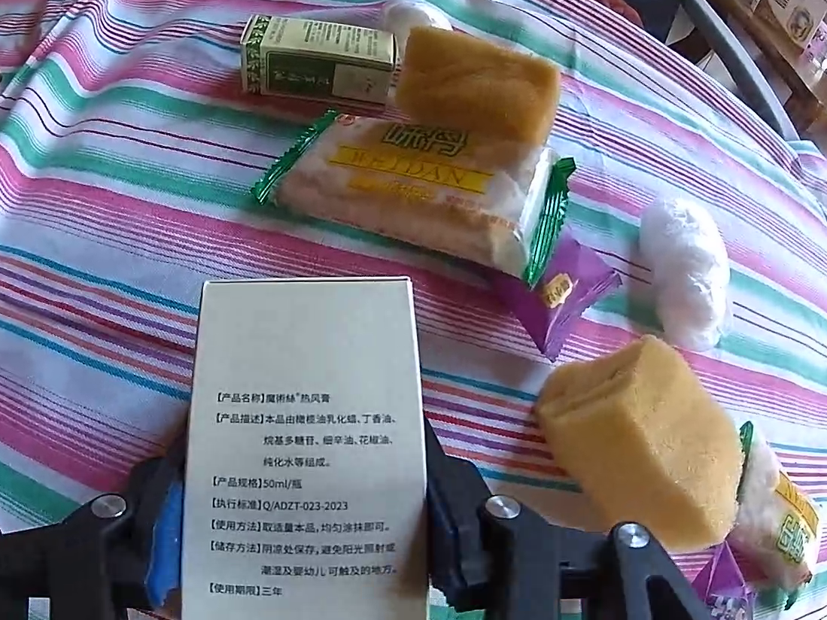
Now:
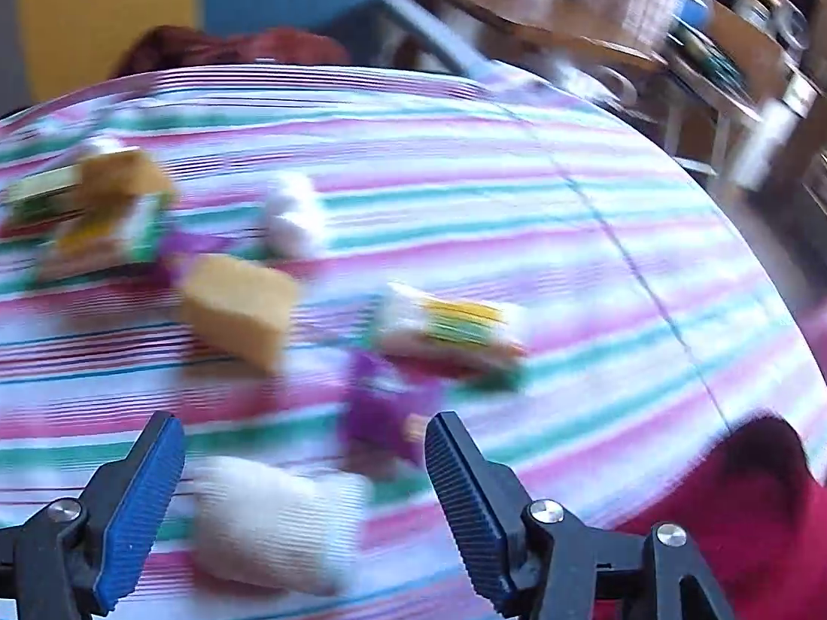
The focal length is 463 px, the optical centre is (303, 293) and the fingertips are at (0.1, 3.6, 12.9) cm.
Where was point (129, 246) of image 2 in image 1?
[516, 241]
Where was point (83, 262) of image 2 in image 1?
[387, 216]
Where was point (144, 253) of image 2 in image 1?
[531, 264]
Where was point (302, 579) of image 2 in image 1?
out of view
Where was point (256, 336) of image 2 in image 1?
[681, 528]
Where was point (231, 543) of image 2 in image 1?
out of view
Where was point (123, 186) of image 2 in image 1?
[504, 112]
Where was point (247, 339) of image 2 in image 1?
[660, 521]
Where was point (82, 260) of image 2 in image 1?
[384, 212]
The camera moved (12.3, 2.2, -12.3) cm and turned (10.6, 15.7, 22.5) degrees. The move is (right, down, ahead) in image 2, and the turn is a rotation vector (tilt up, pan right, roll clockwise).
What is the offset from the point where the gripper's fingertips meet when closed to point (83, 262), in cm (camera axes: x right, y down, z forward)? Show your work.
In image 1: (387, 216)
Lens distortion: too large to triangulate
Depth by eye ≈ 27.5 cm
Right of the camera ≈ -14.2 cm
Down from the camera ≈ -2.0 cm
Offset = (right, down, depth) − fingertips = (-14.2, -2.0, 27.5) − (0.1, 3.6, 12.9) = (-14.3, -5.6, 14.6) cm
Is that point where the fingertips would close? no
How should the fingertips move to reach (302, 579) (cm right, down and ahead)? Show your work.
In image 1: out of view, so can't triangulate
Depth by eye ≈ 15.7 cm
Right of the camera ≈ 0.0 cm
Down from the camera ≈ 11.3 cm
Offset = (right, down, depth) − fingertips = (0.0, 11.3, 15.7) − (0.1, 3.6, 12.9) = (-0.1, 7.7, 2.8) cm
Is that point where the fingertips would close? no
